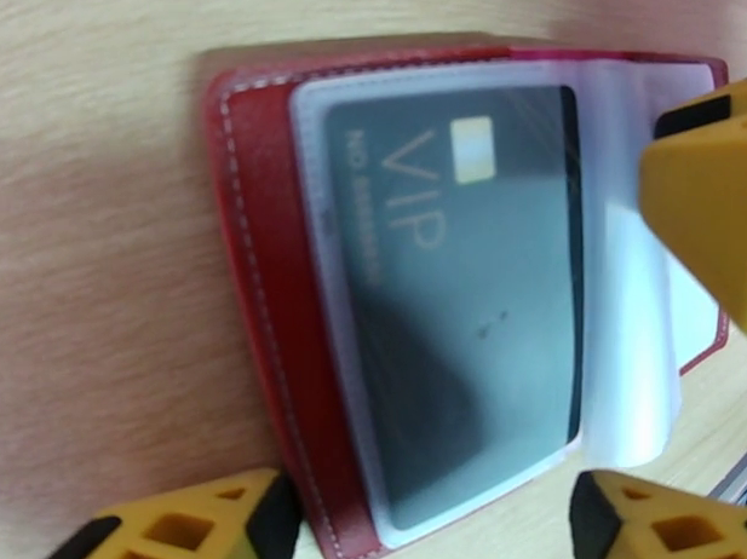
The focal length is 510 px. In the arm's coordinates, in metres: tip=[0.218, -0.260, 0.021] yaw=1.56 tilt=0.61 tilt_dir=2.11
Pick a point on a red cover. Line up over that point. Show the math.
Red cover: pixel (246, 103)
Spot straight below the gripper: (417, 477)
Offset right in the image ≈ -0.029 m
Offset up in the image ≈ 0.072 m
Image right, in the arm's axes = (cos(yaw), sin(yaw)) = (cos(1.56), sin(1.56)) = (0.011, 1.000)
Image up, in the arm's axes = (-sin(yaw), cos(yaw)) = (-1.000, 0.011)
Move = offset right * image right + offset up * image up = -0.029 * (0.011, 1.000) + 0.072 * (-1.000, 0.011) = (-0.072, -0.028) m
Goal = tip + move = (0.218, -0.260) + (-0.072, -0.028) = (0.146, -0.288) m
Distance to move = sqrt((-0.072)^2 + (-0.028)^2) = 0.077 m
Lined up before moving (within 0.02 m)? 0.077 >= 0.02, so no
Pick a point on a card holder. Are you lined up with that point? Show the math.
Card holder: pixel (287, 202)
Spot straight below the gripper: (417, 477)
Offset right in the image ≈ -0.023 m
Offset up in the image ≈ 0.057 m
Image right, in the arm's axes = (cos(yaw), sin(yaw)) = (cos(1.56), sin(1.56)) = (0.011, 1.000)
Image up, in the arm's axes = (-sin(yaw), cos(yaw)) = (-1.000, 0.011)
Move = offset right * image right + offset up * image up = -0.023 * (0.011, 1.000) + 0.057 * (-1.000, 0.011) = (-0.057, -0.022) m
Goal = tip + move = (0.218, -0.260) + (-0.057, -0.022) = (0.161, -0.282) m
Distance to move = sqrt((-0.057)^2 + (-0.022)^2) = 0.061 m
Lined up (within 0.02 m)? 0.061 >= 0.02, so no
